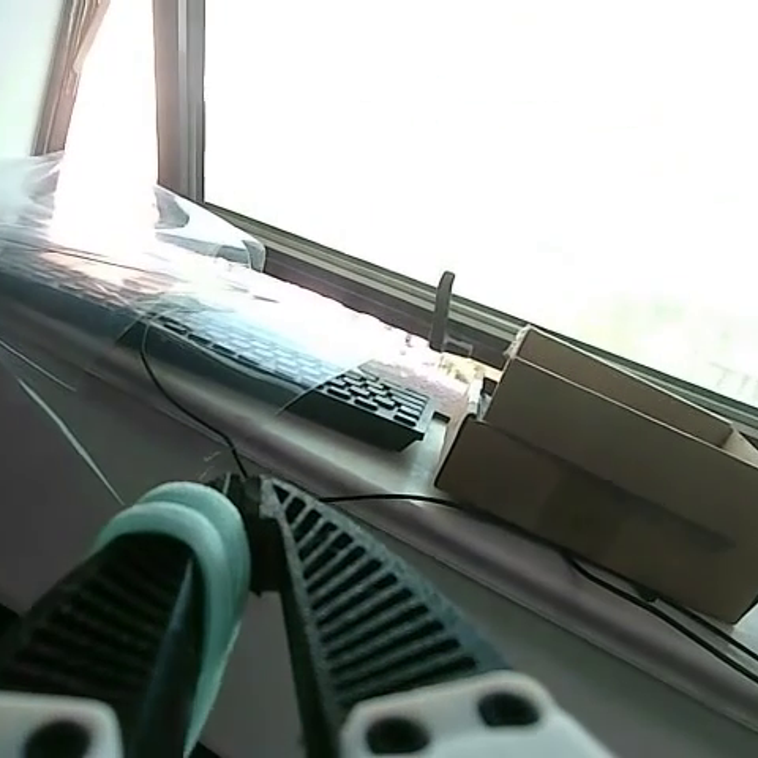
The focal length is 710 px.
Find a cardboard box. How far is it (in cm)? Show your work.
Position in the image: (493, 472)
Edges: (589, 558), (620, 489)
Size in pixels = √((620 - 589)² + (558 - 489)²) = 76 px
Physical size ≈ 5.4 cm
Depth = focal length · physical size / size in pixels = 710 · 5.4 / 76 = 50.4 cm
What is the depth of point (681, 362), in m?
0.910
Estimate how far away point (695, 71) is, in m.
0.836
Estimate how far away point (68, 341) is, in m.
0.638
